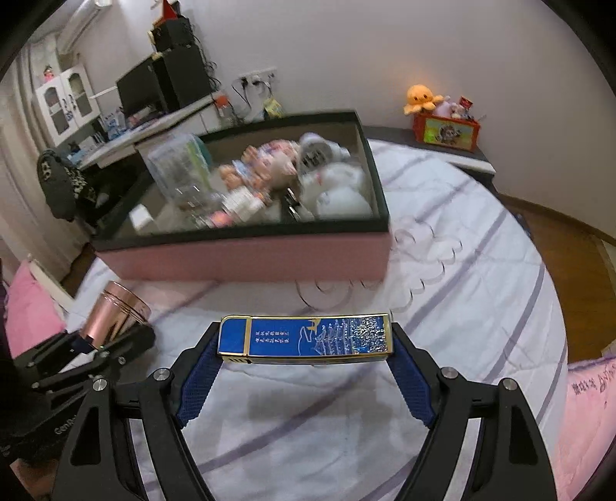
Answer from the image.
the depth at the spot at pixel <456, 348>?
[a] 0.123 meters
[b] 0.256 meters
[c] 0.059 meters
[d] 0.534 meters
[a] 0.123 meters
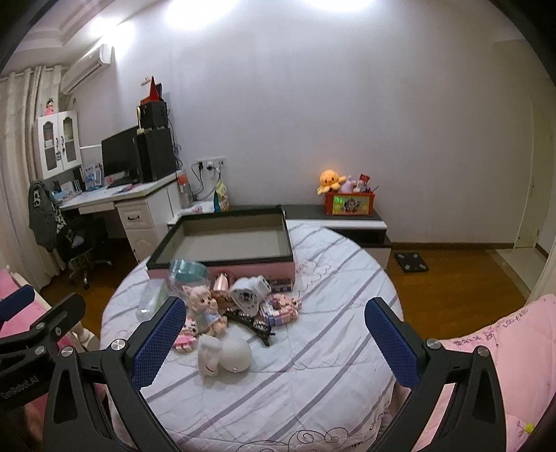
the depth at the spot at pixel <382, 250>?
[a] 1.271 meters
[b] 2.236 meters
[a] 1.271 meters
